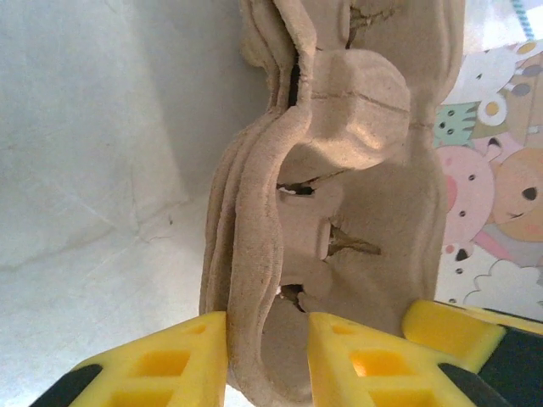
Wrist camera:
Q: How far is the cup carrier @ (339, 212) in front of your fingers, counting only the gripper's forward direction? Reply in plain English.
A: Along the gripper's pointing direction, the cup carrier @ (339, 212) lies ahead of the fingertips by 2.8 inches.
Q: Which way, and how far, should the hand shift sideways to be centered on the cup carrier @ (339, 212)? Reply in plain English.
A: With respect to the gripper tips, the lateral displacement of the cup carrier @ (339, 212) is 1.3 inches to the right.
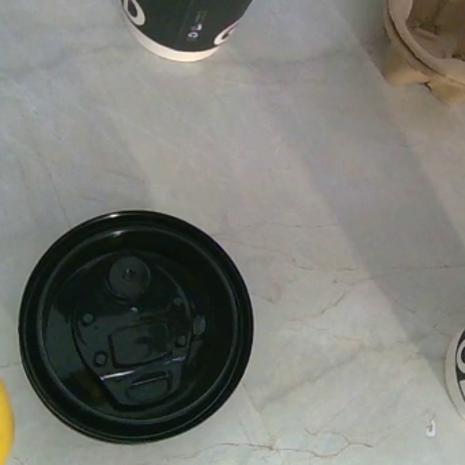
Q: How far is the brown pulp cup carrier @ (453, 0) in front of your fingers, counting only the gripper's forward direction? Reply in plain English.
A: Along the gripper's pointing direction, the brown pulp cup carrier @ (453, 0) lies ahead of the fingertips by 12.7 inches.
Q: Which way, and how far, should the hand shift sideways to be centered on the loose black lid @ (136, 324)? Reply in plain English.
A: With respect to the gripper tips, the lateral displacement of the loose black lid @ (136, 324) is 2.3 inches to the left.
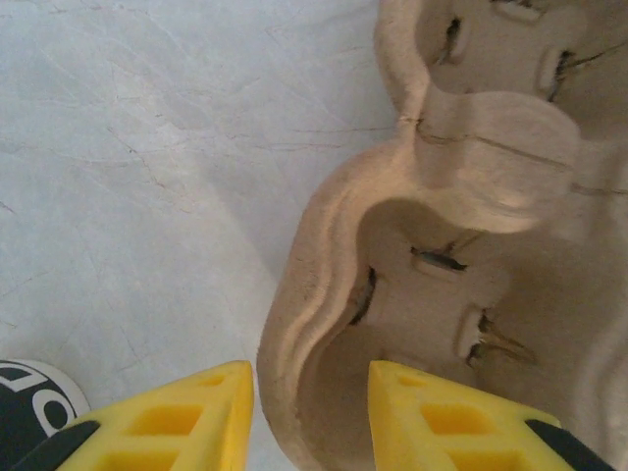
Q: How far is the brown moulded-pulp cup carrier @ (491, 147) in front of your fingers, counting only the gripper's forward direction? Reply in plain English.
A: Along the gripper's pointing direction, the brown moulded-pulp cup carrier @ (491, 147) lies ahead of the fingertips by 1.5 inches.
Q: Which way, and how far, should the hand shift sideways to be centered on the brown moulded-pulp cup carrier @ (491, 147)? Reply in plain English.
A: With respect to the gripper tips, the lateral displacement of the brown moulded-pulp cup carrier @ (491, 147) is 1.9 inches to the right.
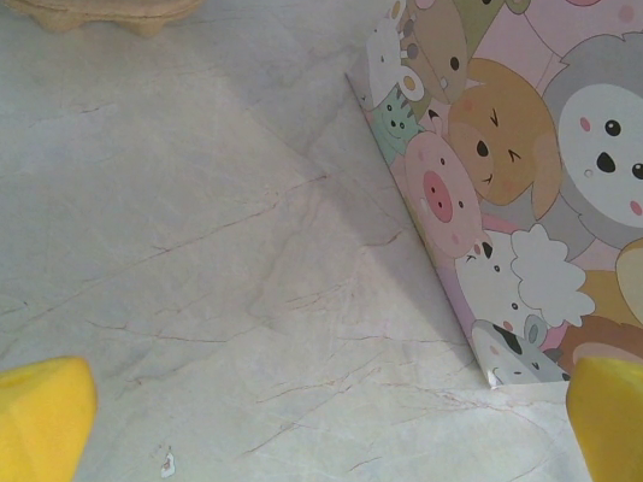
Q: How far is the bag @ (552, 156) in front of your fingers, counting only the gripper's forward direction? Reply in plain English.
A: Along the gripper's pointing direction, the bag @ (552, 156) lies ahead of the fingertips by 4.2 inches.
Q: Which way, and how far, should the hand shift sideways to be centered on the bag @ (552, 156)? Reply in plain English.
A: With respect to the gripper tips, the lateral displacement of the bag @ (552, 156) is 3.5 inches to the right.
